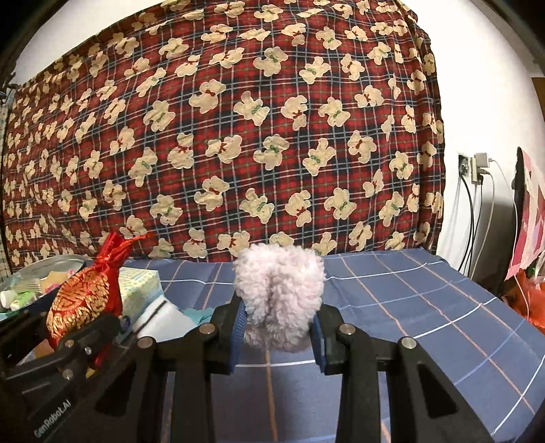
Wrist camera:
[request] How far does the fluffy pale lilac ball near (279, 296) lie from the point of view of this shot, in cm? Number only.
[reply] 9.3
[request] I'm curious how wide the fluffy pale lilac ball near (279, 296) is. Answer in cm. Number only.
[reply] 4.0
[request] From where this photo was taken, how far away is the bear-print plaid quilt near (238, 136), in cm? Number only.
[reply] 38.8
